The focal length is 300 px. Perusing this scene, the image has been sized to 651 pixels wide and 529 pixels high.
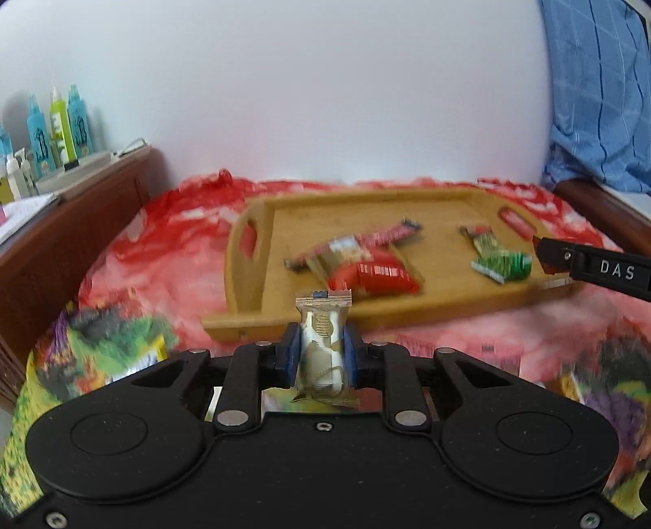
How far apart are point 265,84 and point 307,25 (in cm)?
15.2

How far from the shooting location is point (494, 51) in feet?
1.56

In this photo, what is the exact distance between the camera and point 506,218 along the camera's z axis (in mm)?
367

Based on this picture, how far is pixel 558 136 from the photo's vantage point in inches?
19.75

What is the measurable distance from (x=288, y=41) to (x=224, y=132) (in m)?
0.24

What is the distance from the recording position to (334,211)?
1.379 feet

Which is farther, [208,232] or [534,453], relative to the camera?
[208,232]

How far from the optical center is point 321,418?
62mm

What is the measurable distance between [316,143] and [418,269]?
0.42 m

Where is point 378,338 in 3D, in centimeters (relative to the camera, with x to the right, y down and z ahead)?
(4.3, 6.5, 23.2)

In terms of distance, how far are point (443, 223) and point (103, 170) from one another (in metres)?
0.55

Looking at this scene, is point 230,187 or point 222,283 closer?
point 222,283

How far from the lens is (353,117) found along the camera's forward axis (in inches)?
22.93

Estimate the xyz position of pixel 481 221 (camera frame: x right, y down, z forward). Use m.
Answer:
(0.220, -0.048, 0.380)

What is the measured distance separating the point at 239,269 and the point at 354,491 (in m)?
0.24

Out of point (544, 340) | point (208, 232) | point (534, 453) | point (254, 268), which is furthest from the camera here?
point (208, 232)

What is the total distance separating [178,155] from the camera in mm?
615

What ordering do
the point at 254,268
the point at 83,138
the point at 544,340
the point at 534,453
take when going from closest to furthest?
the point at 534,453, the point at 544,340, the point at 254,268, the point at 83,138

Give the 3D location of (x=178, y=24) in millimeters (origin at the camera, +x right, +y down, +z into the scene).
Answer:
(-309, -496, 451)

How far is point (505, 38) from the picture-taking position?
0.45 metres

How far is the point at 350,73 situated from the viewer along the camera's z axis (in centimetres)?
53.2

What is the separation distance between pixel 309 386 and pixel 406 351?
0.160ft
